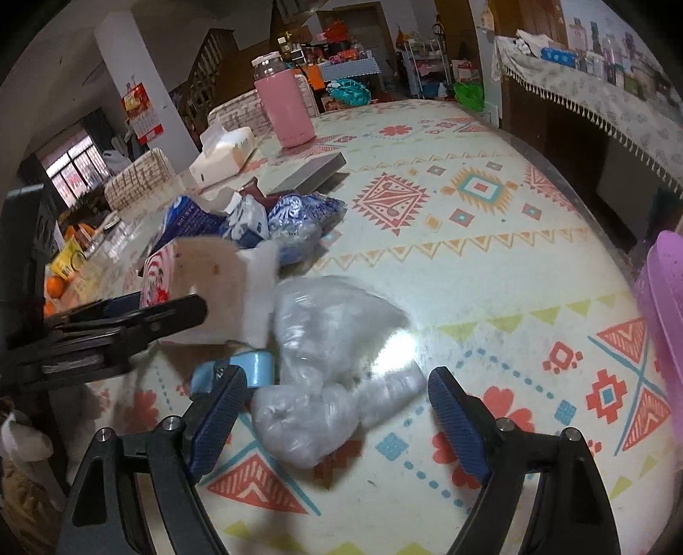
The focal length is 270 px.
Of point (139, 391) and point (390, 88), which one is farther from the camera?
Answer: point (390, 88)
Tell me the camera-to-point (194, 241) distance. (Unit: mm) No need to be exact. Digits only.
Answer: 153
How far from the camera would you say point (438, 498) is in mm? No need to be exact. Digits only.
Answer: 85
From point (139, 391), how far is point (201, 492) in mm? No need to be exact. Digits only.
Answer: 118
